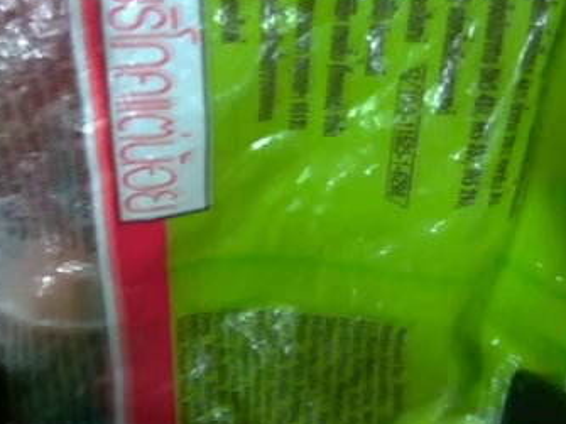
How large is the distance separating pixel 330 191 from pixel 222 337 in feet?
0.091

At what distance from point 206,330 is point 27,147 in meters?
0.037

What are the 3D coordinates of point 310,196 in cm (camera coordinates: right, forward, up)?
(0.4, 8.1, 0.2)

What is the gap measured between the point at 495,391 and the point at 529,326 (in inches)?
0.51

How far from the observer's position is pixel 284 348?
0.087 meters

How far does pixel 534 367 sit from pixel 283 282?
0.051 metres

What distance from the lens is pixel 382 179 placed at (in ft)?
0.269

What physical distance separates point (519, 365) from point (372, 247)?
0.039m

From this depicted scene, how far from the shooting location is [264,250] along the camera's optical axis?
82 mm

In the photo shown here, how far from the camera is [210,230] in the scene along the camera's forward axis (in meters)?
0.080

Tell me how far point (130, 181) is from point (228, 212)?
15 mm

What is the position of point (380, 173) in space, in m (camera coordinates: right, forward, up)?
(0.014, 0.082, 0.006)

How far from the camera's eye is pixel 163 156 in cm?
7.5

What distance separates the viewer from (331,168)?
3.18 inches

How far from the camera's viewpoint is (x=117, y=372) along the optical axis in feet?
0.277

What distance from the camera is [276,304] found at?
3.34 inches

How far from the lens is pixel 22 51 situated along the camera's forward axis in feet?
0.229

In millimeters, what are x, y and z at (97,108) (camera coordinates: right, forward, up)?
(-25, 72, 14)
